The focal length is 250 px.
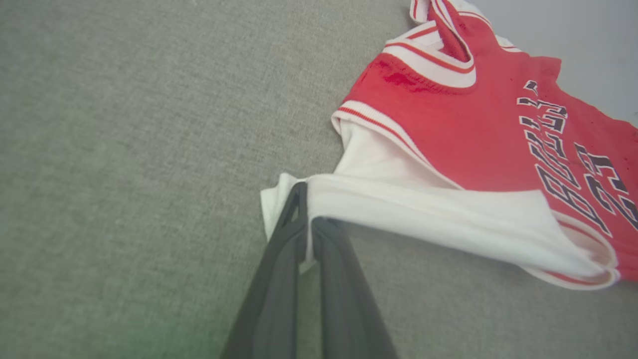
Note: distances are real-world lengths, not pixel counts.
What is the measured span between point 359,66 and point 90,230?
17.8 centimetres

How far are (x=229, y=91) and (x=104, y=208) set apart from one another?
78mm

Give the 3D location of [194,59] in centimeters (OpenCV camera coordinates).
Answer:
(-6.8, -6.2, 13.5)

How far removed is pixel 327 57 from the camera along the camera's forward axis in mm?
172

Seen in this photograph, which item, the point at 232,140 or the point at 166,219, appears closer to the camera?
the point at 166,219

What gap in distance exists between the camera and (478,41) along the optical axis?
0.277 meters

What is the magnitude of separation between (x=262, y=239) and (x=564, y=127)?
34.5 cm

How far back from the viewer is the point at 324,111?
0.147 m

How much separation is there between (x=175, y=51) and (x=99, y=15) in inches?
1.95

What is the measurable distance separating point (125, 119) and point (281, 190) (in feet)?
0.254

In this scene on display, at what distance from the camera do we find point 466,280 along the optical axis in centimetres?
12.9

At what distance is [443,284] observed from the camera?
0.124m

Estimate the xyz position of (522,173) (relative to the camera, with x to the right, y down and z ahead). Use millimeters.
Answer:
(167, 3, 195)

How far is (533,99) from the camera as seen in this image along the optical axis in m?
0.265

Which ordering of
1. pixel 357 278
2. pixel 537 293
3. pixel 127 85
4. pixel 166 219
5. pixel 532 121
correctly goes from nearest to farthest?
pixel 357 278, pixel 166 219, pixel 127 85, pixel 537 293, pixel 532 121

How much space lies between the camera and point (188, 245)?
0.095 metres

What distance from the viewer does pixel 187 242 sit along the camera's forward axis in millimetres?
95

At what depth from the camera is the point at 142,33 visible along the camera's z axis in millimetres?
134

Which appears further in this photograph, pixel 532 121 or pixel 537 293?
pixel 532 121

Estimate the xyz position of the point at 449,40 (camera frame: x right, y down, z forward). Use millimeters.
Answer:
(132, -130, 241)

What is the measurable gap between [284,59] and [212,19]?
0.054 m

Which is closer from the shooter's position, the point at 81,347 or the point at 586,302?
the point at 81,347

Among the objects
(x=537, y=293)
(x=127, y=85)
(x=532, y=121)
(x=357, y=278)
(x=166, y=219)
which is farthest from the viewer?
(x=532, y=121)
